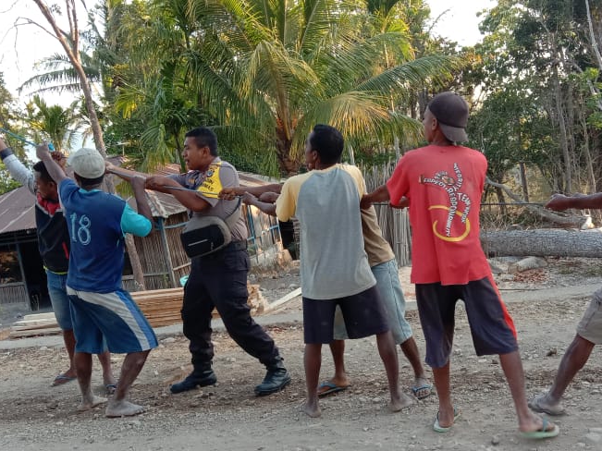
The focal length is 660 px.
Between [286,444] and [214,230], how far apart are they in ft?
4.95

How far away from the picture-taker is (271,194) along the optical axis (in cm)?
449

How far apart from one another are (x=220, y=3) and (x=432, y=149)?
9.89m

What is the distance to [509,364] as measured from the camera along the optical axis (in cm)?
334

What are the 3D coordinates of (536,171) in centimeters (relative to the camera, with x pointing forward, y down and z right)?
(2569, -214, 930)

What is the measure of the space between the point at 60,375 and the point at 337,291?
3.07 meters

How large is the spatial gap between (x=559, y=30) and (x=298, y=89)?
35.5ft

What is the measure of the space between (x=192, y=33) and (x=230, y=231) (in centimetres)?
963

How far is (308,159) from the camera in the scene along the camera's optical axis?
3.96 m

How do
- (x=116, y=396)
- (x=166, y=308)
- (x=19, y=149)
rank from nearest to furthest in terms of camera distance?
(x=116, y=396), (x=166, y=308), (x=19, y=149)

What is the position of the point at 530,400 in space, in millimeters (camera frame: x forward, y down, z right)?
(3866, 1040, 1361)

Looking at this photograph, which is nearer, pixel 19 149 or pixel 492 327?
pixel 492 327

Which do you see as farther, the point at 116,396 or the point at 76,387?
the point at 76,387

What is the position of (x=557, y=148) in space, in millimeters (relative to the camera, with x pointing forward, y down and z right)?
(21030, -2500, 8286)

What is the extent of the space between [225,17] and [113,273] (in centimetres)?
926

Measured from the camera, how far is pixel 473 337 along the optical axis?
11.3 ft

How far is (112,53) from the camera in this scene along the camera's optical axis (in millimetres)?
23223

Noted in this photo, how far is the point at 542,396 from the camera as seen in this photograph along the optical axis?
3724mm

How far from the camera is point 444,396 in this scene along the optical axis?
3.54 m

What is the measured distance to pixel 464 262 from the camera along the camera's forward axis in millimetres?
3296

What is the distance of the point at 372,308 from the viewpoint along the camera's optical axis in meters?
3.90

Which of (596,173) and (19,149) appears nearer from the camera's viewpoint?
(596,173)

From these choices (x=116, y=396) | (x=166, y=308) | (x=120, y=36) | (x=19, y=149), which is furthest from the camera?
(x=19, y=149)
